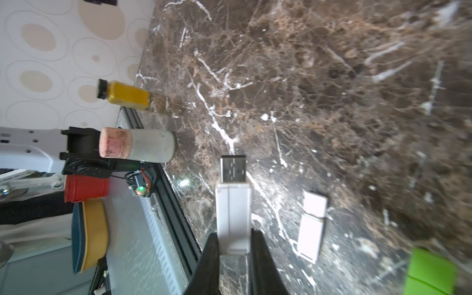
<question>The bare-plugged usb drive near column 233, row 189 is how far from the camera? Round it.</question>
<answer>8 centimetres</answer>
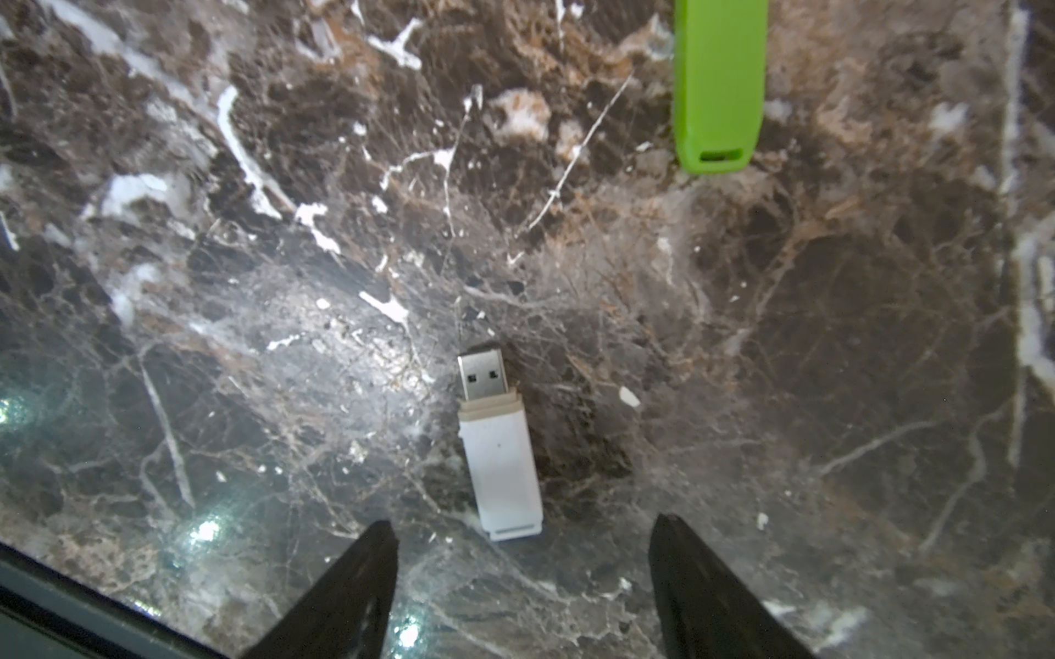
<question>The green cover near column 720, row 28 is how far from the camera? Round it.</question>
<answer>8 centimetres</answer>
